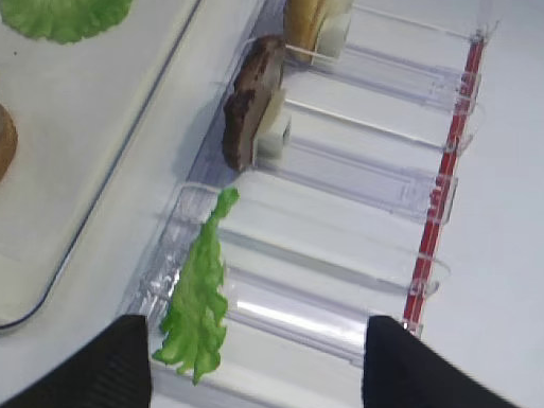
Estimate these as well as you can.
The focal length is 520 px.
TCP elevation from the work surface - 21.7cm
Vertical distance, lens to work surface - 34.0cm
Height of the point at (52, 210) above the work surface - 0.0cm
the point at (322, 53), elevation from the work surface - 1.9cm
